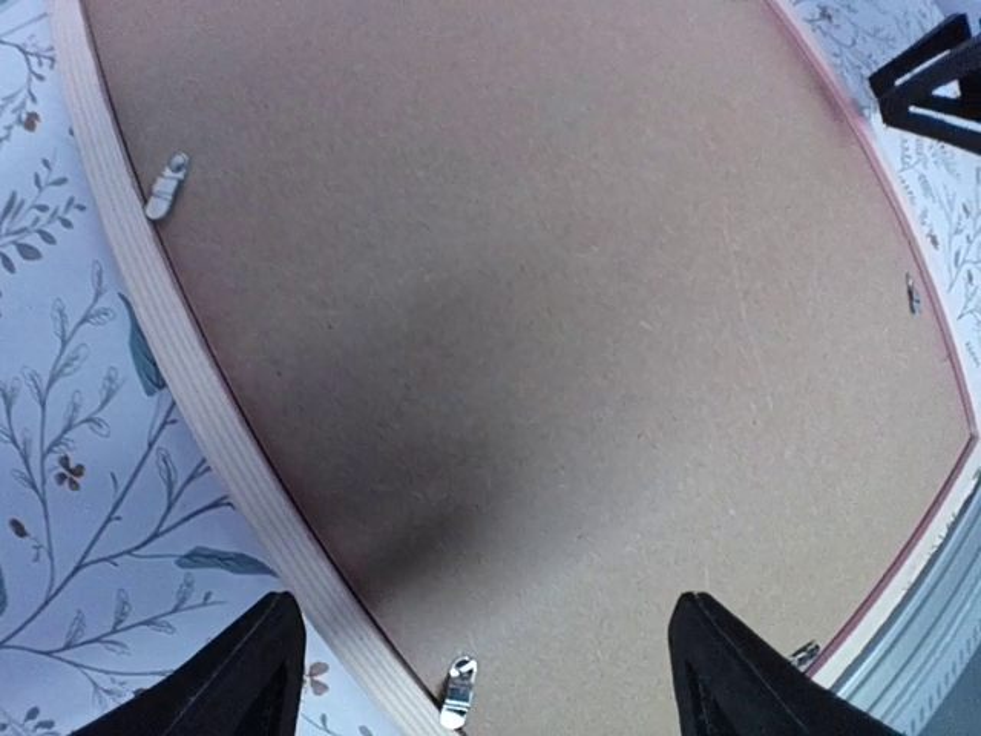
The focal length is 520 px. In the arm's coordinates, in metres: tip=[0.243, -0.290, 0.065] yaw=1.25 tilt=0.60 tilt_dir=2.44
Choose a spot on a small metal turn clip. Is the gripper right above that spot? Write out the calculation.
Small metal turn clip: at (169, 183)
Going straight down, the gripper lands at: (441, 554)
Gap right in the picture ≈ -0.087 m
Gap up in the picture ≈ 0.111 m
Picture right, in the arm's axes = (cos(yaw), sin(yaw)) = (cos(1.25), sin(1.25)) = (0.315, 0.949)
Picture up, in the arm's axes = (-sin(yaw), cos(yaw)) = (-0.949, 0.315)
Move = gap right · picture right + gap up · picture up = -0.087 · (0.315, 0.949) + 0.111 · (-0.949, 0.315) = (-0.133, -0.048) m
Goal = tip + move = (0.243, -0.290) + (-0.133, -0.048) = (0.110, -0.338) m
Distance to move = √((-0.133)² + (-0.048)²) = 0.141 m
Lined up (within 0.02 m)? 0.141 ≥ 0.02, so no
